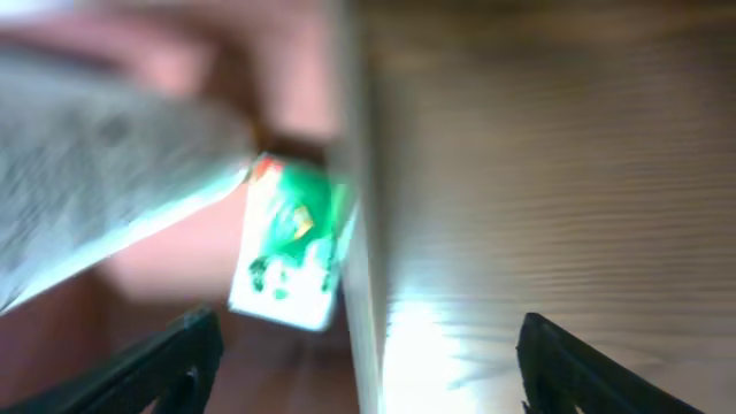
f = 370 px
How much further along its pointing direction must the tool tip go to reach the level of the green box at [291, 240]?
around 115 millimetres
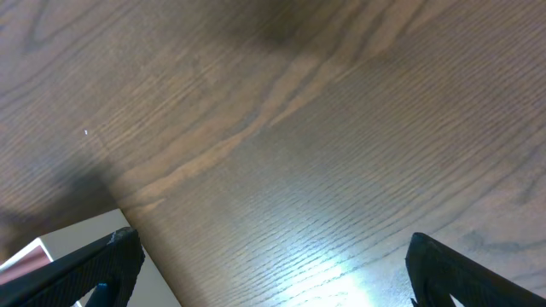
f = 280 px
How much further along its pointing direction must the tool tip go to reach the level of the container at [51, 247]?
around 100 millimetres
